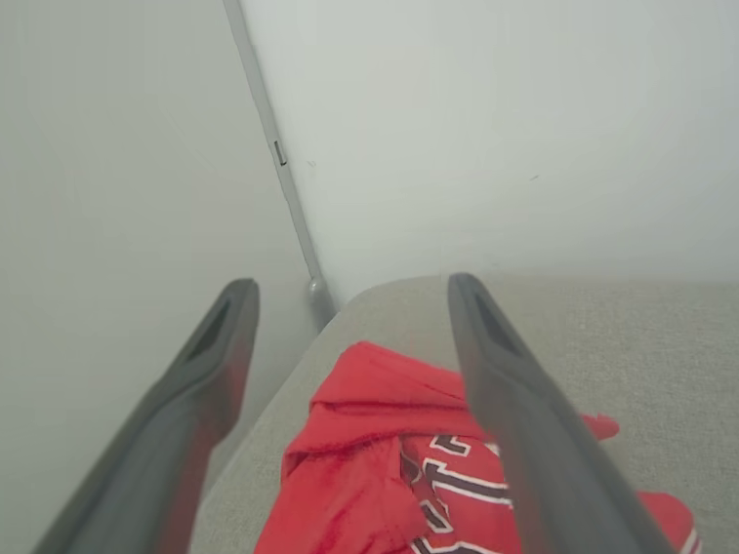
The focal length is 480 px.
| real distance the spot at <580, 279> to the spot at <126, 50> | 49.9 cm |
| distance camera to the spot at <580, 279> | 45.8 cm |
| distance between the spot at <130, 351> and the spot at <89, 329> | 5.2 cm |
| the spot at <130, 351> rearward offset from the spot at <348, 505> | 24.8 cm |
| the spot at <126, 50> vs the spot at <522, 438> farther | the spot at <126, 50> |
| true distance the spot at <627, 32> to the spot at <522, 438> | 53.5 cm |
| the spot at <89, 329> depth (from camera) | 44.8 cm |
